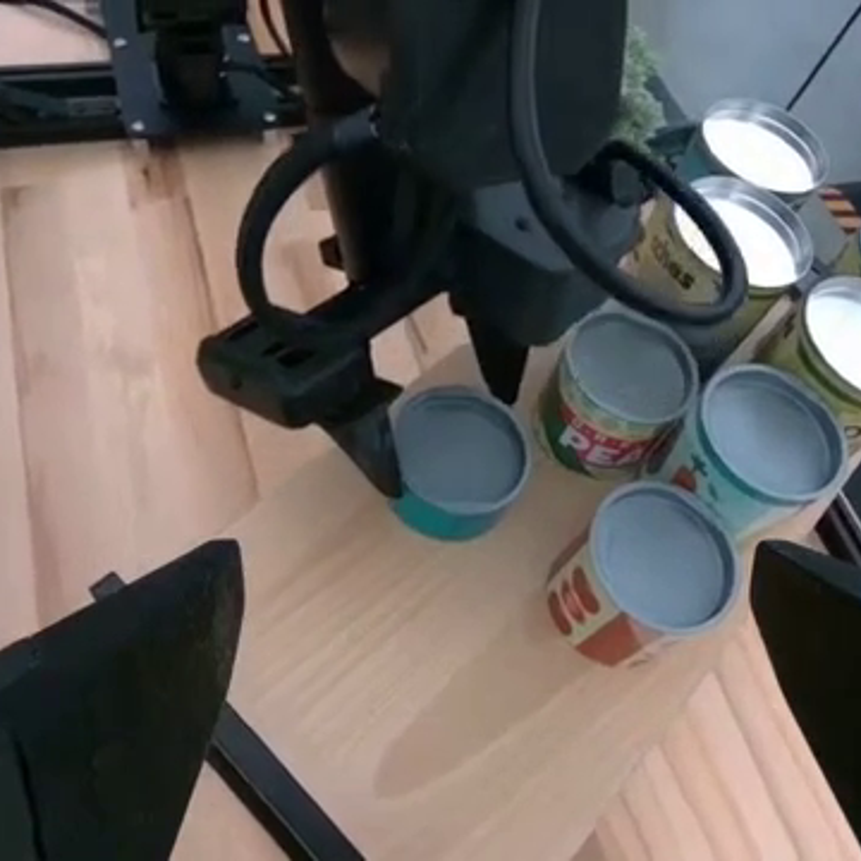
Question: From the tips of the fingers, how far is it to the teal can at <460, 438>? Give it in inches. Digits only.
Answer: 9.7

Question: Relative to the gripper, where exactly is the tomato-labelled can at <646, 570>: left/right, above/below, ahead/behind? Give it in inches. Digits only. Use signs: + is right and up and forward.
Answer: +2.9, -4.1, +6.9

Question: How far must the arm move sideways so the gripper is aligned with the silver-topped can at <859, 345>? Give it in inches. Digits only. Positive means right.
Answer: +6.8

Question: Along the approach direction, how far is the silver-topped can at <859, 345> past the fingertips? Give it in inches. Digits only.
Answer: 9.0

